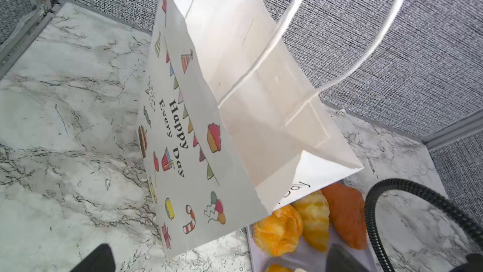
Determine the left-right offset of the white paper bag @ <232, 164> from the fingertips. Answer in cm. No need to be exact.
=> Probably 1cm right.
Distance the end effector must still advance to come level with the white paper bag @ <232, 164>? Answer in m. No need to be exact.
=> 0.06m.
